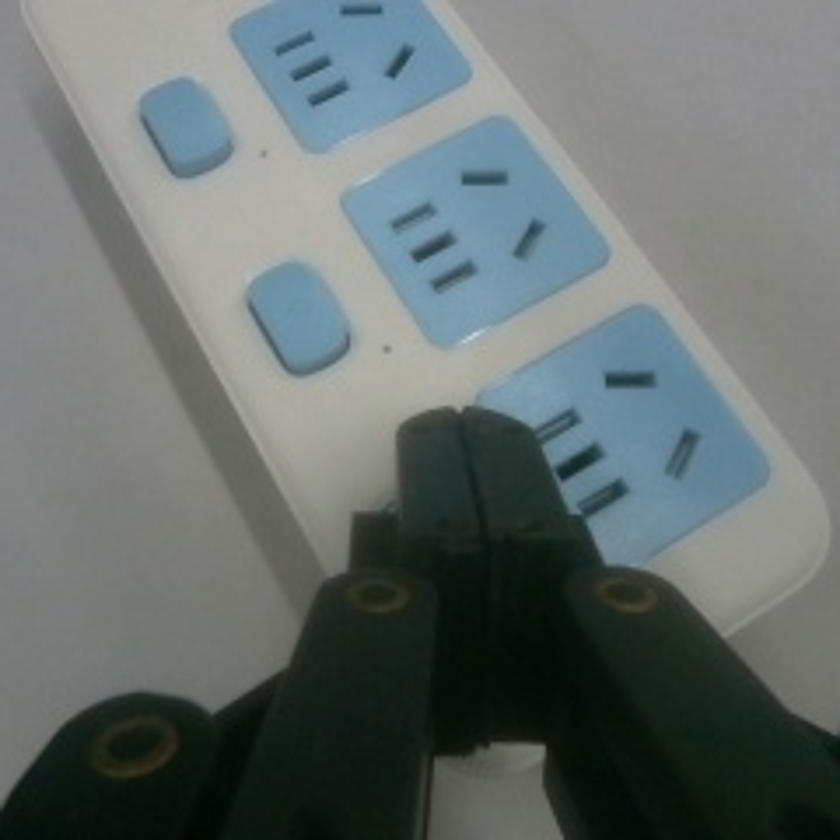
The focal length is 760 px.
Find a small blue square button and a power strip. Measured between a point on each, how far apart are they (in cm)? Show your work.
Small blue square button: at (183, 117), depth ~ 12.8 cm
Power strip: at (400, 260), depth ~ 12.2 cm
Difference in the image plane ~ 4.5 cm
Depth difference = 12.8 - 12.2 = 0.6 cm
Straight-line distance = sqrt(difference in the image plane**2 + depth difference**2) = sqrt(4.5**2 + 0.6**2) = 4.5 cm
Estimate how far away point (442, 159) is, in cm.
12.8
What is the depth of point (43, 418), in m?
0.14
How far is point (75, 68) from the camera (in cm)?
13.4
